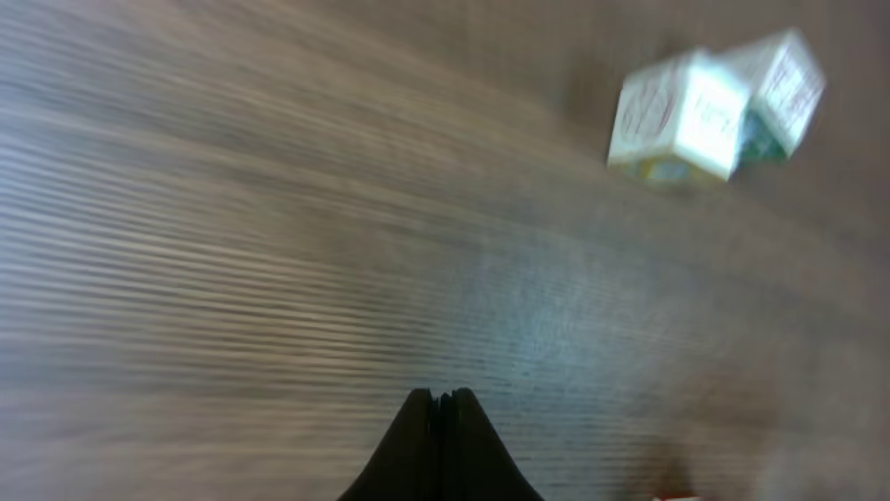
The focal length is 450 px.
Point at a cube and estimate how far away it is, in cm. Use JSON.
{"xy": [684, 95], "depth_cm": 13.5}
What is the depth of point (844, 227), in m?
0.240
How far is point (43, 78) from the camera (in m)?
0.089
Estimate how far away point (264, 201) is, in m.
0.109
